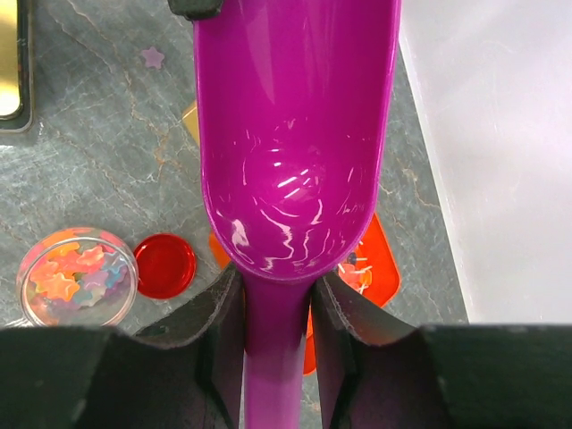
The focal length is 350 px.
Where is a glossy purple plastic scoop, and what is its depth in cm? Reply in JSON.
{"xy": [295, 73], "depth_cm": 11.4}
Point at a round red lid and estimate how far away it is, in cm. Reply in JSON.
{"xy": [165, 258], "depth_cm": 35.0}
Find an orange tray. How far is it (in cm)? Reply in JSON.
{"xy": [368, 270], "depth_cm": 48.0}
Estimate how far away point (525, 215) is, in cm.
49.5
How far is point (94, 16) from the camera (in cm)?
32.5
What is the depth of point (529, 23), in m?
0.41
